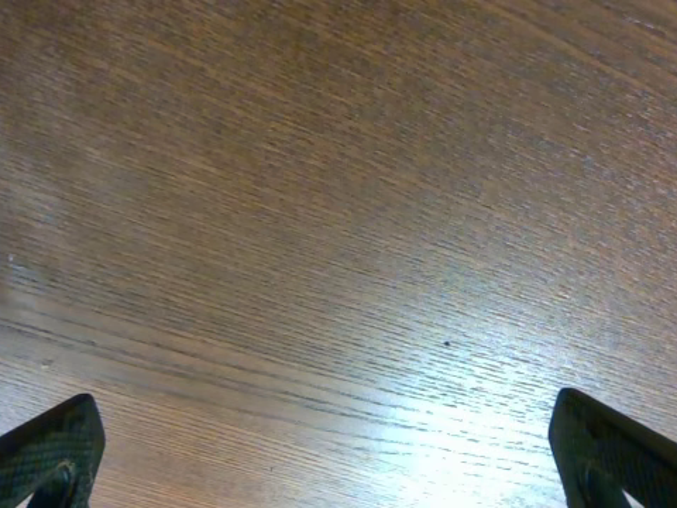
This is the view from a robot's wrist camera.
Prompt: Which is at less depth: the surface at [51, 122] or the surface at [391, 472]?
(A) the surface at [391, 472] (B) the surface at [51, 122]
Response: (B) the surface at [51, 122]

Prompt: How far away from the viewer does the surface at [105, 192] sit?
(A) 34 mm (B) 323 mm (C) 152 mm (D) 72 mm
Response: (C) 152 mm

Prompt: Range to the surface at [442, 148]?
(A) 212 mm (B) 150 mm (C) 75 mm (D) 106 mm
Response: (B) 150 mm

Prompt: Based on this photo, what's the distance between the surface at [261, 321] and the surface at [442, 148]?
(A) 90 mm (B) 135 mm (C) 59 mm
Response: (A) 90 mm

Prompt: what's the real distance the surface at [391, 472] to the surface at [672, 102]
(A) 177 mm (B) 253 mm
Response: (A) 177 mm

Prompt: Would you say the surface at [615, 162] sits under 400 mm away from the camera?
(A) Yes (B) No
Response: (A) Yes

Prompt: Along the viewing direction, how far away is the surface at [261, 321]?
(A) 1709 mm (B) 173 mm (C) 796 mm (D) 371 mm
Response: (B) 173 mm

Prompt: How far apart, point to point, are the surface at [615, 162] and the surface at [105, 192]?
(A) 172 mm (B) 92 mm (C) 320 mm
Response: (A) 172 mm

